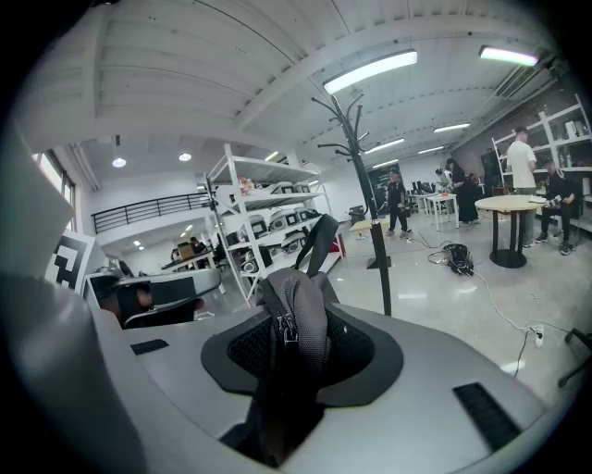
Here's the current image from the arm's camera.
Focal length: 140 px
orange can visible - 0
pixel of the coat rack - column 365, row 185
